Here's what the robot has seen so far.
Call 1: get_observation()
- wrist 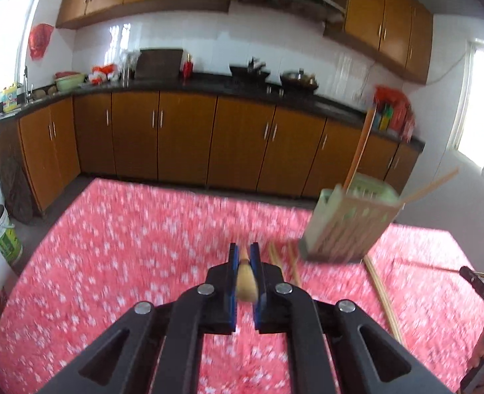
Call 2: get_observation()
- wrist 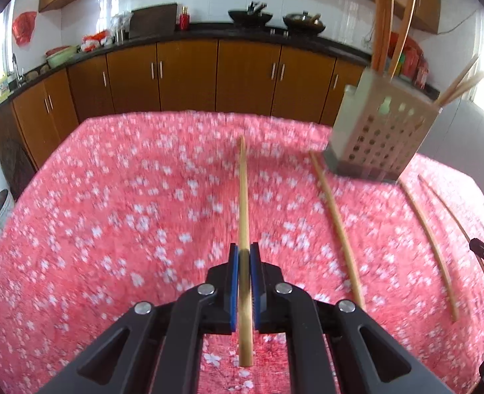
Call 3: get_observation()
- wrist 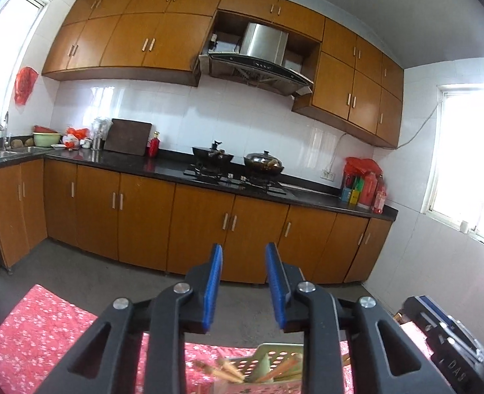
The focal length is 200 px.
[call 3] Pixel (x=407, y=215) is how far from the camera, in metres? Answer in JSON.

{"value_m": 1.45}

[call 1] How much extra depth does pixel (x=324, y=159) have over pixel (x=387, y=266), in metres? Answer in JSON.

{"value_m": 1.14}

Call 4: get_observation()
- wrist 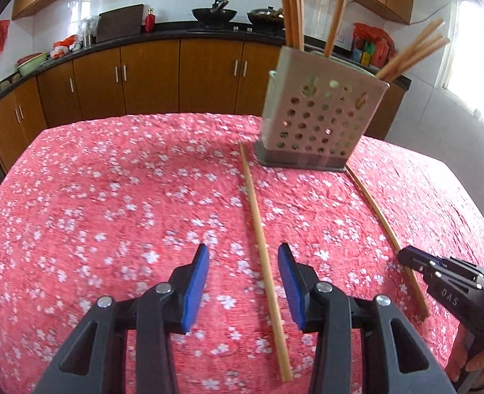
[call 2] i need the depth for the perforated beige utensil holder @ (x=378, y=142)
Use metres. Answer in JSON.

{"value_m": 0.21}

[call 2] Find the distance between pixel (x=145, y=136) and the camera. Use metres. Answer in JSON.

{"value_m": 0.28}

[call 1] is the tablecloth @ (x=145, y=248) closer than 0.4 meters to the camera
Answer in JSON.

{"value": true}

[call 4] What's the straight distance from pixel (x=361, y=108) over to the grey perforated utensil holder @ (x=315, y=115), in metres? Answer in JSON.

{"value_m": 0.06}

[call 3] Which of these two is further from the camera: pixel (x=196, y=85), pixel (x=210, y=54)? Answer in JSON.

{"value": "pixel (x=196, y=85)"}

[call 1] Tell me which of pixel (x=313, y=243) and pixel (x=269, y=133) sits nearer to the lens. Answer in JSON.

{"value": "pixel (x=313, y=243)"}

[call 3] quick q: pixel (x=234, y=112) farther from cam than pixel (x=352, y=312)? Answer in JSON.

{"value": true}

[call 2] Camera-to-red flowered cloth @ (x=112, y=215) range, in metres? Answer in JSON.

{"value_m": 0.17}

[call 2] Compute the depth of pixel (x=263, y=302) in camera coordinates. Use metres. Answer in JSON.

{"value_m": 0.07}

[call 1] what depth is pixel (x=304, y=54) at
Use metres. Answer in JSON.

{"value_m": 1.48}

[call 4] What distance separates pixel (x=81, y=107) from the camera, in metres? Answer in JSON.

{"value_m": 1.02}

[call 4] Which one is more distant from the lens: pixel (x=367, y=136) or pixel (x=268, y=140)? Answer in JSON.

{"value": "pixel (x=367, y=136)"}

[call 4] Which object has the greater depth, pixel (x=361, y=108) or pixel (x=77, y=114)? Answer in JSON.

{"value": "pixel (x=77, y=114)"}

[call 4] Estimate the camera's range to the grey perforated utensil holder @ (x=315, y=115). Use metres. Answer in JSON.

{"value_m": 0.20}

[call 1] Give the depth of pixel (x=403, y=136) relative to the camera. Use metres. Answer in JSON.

{"value_m": 1.46}

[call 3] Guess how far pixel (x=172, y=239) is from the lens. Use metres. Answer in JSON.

{"value_m": 1.31}

